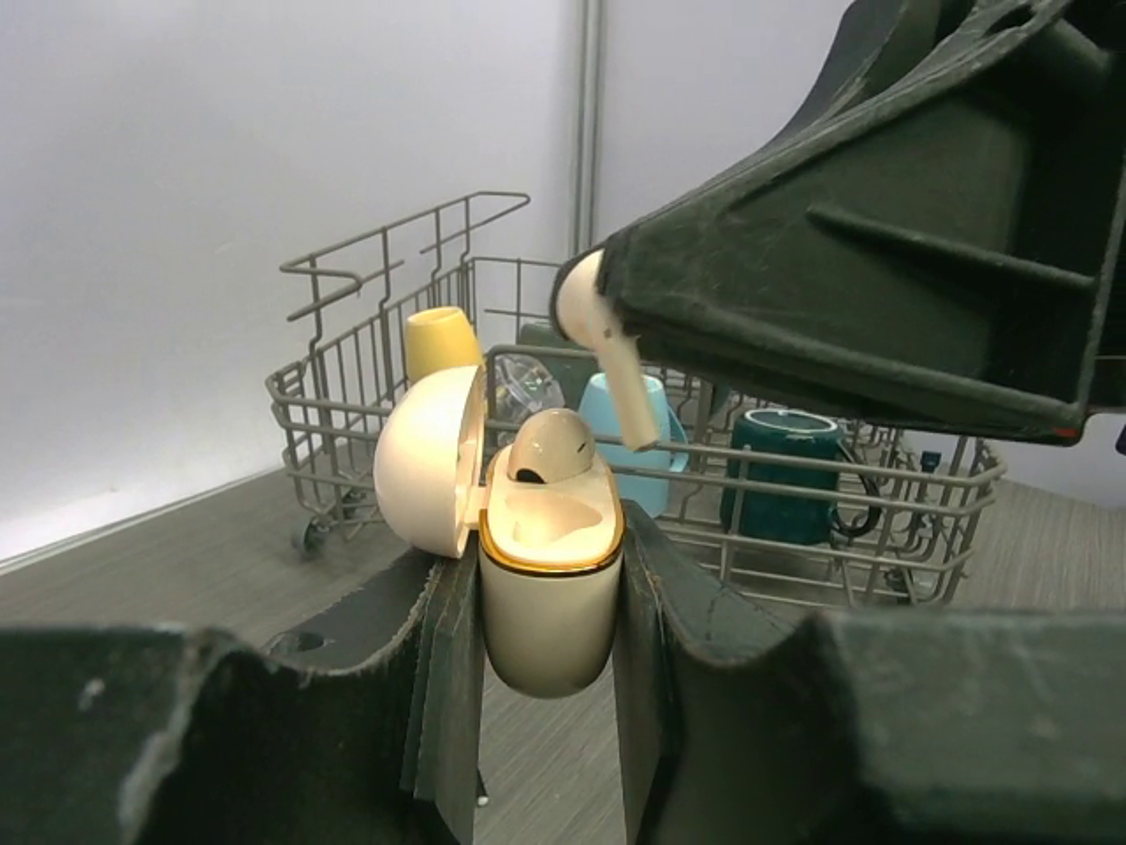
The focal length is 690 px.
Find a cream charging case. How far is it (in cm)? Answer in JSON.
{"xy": [549, 550], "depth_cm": 10.3}
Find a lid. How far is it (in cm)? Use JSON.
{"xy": [431, 439], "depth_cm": 9.8}
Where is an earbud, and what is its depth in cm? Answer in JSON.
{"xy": [553, 448], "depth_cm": 12.4}
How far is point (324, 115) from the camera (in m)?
0.672
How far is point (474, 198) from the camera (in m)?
0.848
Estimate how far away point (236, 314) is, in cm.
66.2
